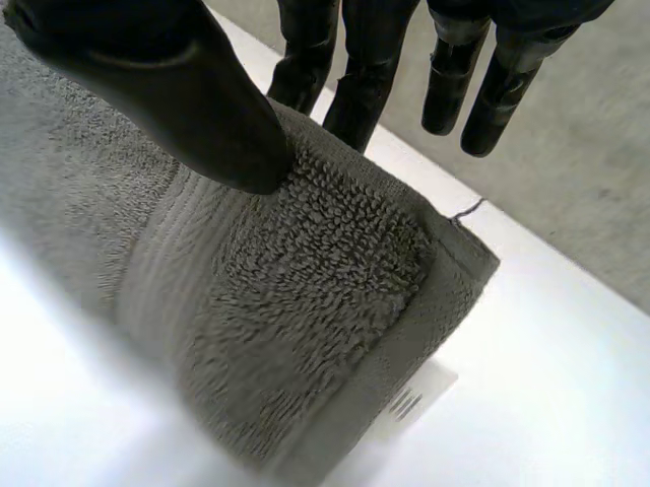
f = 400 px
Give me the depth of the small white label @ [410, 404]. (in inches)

About 14.8 inches

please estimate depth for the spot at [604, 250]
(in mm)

About 588 millimeters

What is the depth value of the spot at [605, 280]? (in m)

About 0.599 meters

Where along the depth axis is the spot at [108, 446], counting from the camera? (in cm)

About 28.7 centimeters

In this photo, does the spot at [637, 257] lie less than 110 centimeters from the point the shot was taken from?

Yes

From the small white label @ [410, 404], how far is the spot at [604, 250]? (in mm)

About 422 millimeters

